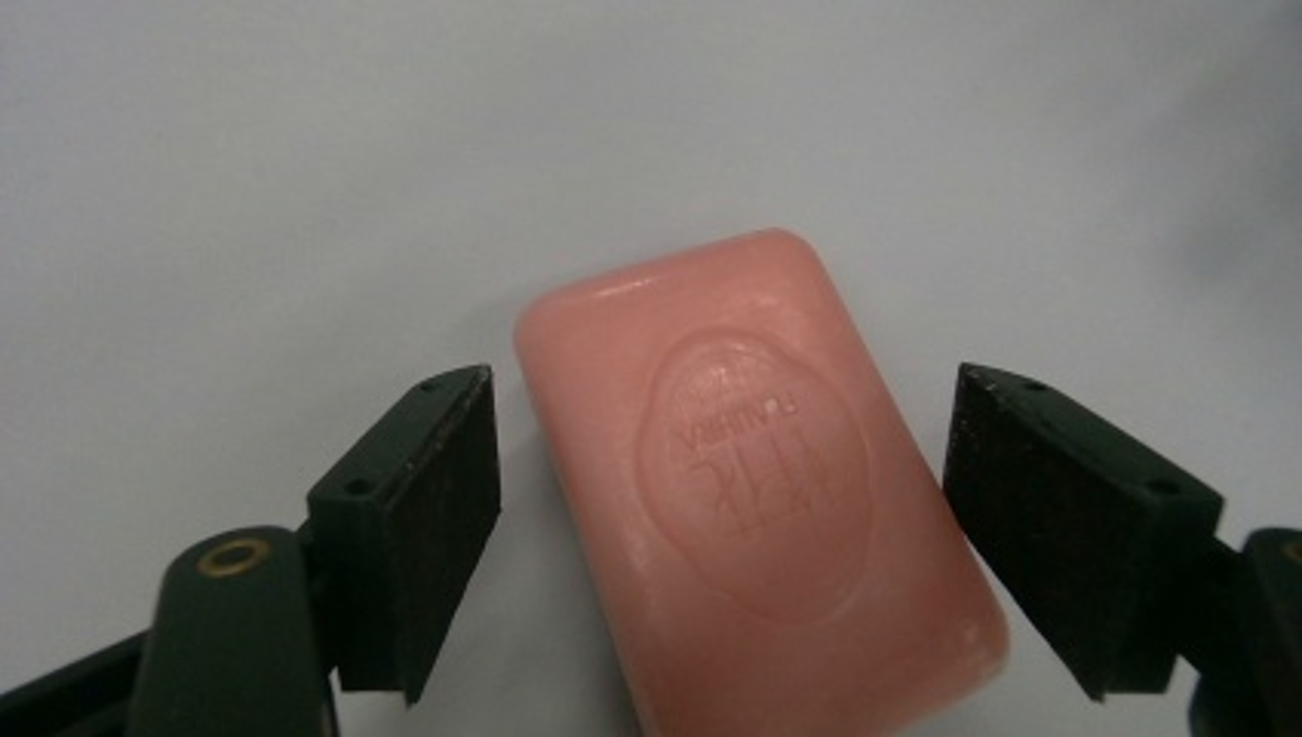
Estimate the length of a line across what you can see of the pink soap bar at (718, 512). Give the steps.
True size ≈ 4.9 cm
Edges: (588, 556), (912, 448)
Size in the image = √((912 − 588)² + (556 − 448)²) = 342 px
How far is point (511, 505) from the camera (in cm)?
11.9
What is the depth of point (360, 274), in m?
0.13
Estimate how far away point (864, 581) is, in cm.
8.9
